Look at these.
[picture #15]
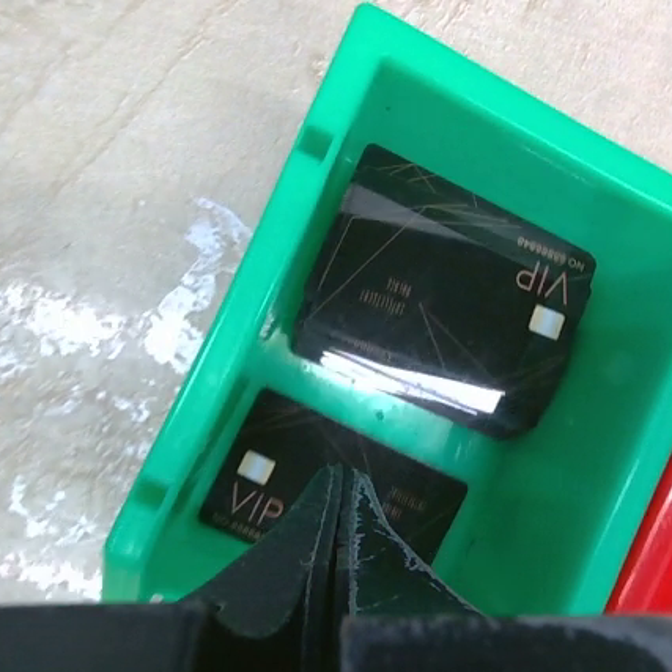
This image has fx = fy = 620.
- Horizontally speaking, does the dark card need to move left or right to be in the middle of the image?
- left
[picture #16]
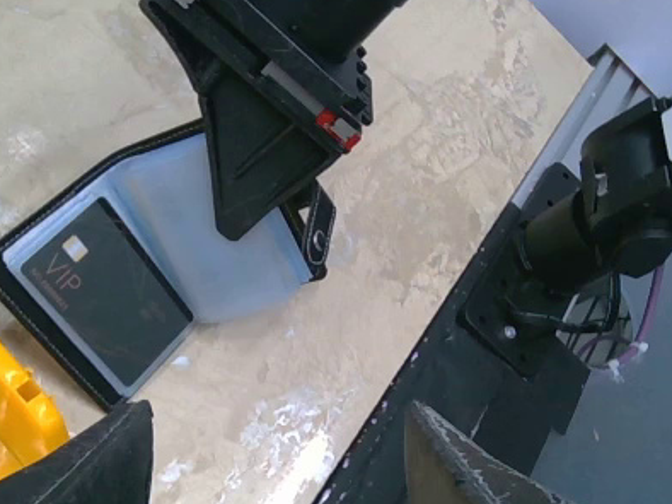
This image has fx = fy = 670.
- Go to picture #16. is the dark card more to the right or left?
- left
